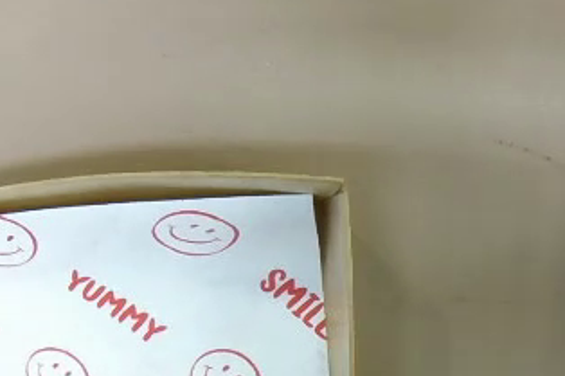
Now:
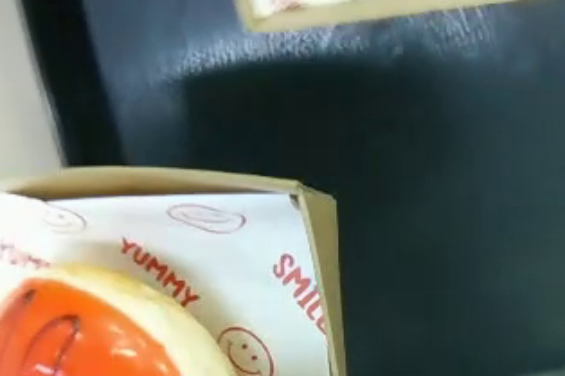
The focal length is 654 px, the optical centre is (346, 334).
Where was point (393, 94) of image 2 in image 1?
out of view
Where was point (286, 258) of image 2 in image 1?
moved
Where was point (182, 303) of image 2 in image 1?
moved
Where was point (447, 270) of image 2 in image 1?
out of view
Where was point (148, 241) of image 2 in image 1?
moved
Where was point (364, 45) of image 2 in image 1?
out of view
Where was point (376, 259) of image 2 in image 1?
out of view
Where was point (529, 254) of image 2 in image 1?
out of view
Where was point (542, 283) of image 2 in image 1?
out of view
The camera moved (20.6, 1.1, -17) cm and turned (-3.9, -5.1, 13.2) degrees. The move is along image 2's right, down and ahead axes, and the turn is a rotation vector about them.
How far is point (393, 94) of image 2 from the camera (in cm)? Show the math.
Match in image 1: out of view, so can't triangulate
Estimated depth ~ 25.9 cm
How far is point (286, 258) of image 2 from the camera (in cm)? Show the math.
Match in image 1: it moved, so can't triangulate
Estimated depth ~ 12.8 cm
